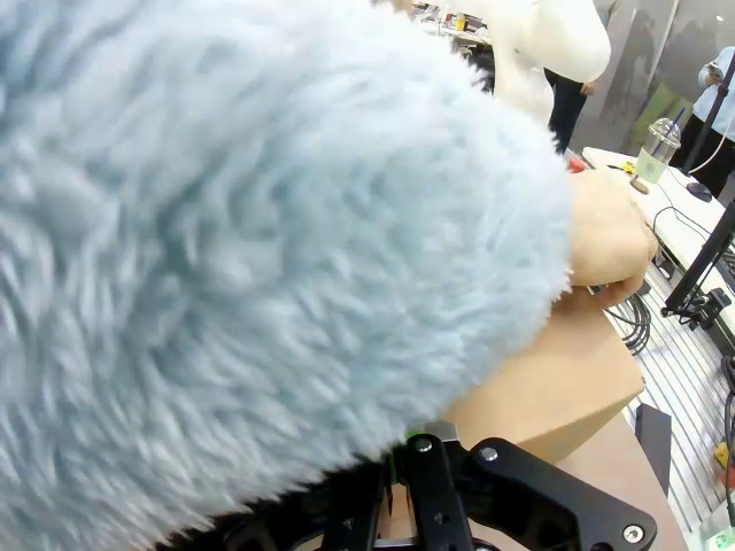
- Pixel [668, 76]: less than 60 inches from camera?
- Nope.
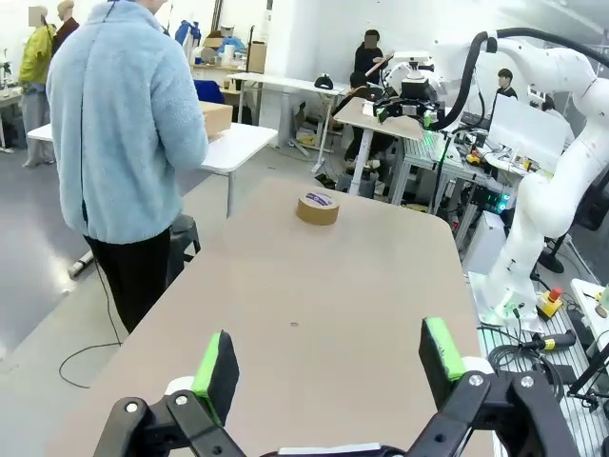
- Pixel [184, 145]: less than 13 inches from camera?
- Nope.
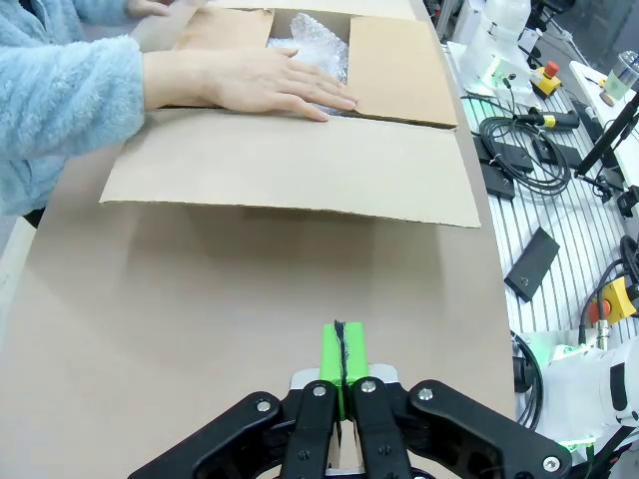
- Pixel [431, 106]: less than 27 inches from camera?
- Yep.
